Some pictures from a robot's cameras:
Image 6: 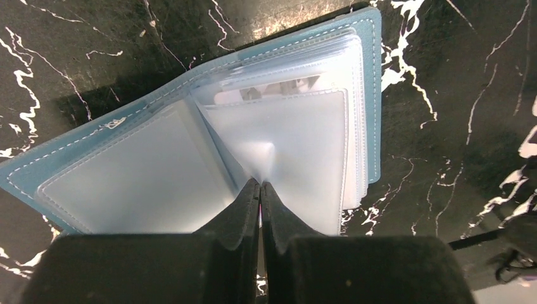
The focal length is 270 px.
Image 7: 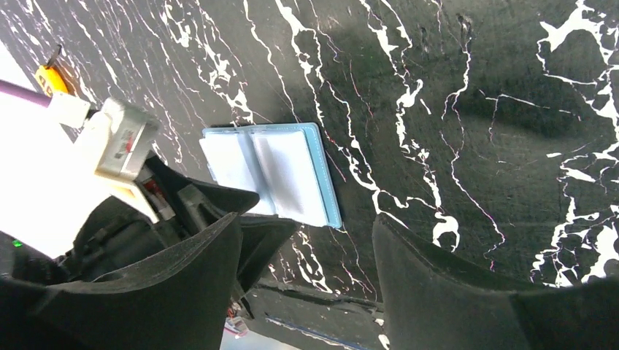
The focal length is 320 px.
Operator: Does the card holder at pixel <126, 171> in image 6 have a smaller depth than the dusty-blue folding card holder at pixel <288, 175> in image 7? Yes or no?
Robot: Yes
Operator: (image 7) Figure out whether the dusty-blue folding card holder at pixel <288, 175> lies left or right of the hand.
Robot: Left
